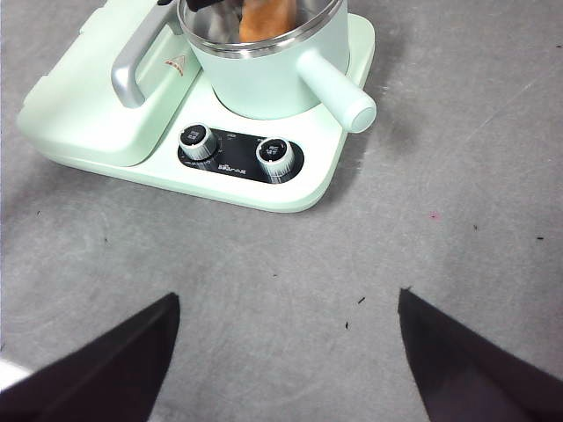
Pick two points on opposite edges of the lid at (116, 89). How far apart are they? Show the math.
Physical size ≈ 18.1 cm
Opposite edges: (63, 156), (168, 25)
Apparent size = √((168 − 63)² + (156 − 25)²) = 168 px
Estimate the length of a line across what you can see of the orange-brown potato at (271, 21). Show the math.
Physical size ≈ 5.1 cm
Opposite edges: (241, 21), (295, 21)
Apparent size = 295 − 241 = 54 px
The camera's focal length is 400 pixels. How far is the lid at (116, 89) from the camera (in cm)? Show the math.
Depth = focal length × physical size ÷ apparent size = 400 × 18.1 ÷ 168 = 43.1 cm
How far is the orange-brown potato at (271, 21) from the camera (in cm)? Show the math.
Depth = focal length × physical size ÷ apparent size = 400 × 5.1 ÷ 54 = 37.8 cm
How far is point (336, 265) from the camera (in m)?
0.376
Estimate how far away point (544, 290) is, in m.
0.331
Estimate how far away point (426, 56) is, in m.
0.479
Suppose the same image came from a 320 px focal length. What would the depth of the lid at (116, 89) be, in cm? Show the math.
Depth = focal length × physical size ÷ apparent size = 320 × 18.1 ÷ 168 = 34.5 cm
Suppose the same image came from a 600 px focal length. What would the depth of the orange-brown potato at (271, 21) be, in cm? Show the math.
Depth = focal length × physical size ÷ apparent size = 600 × 5.1 ÷ 54 = 56.7 cm
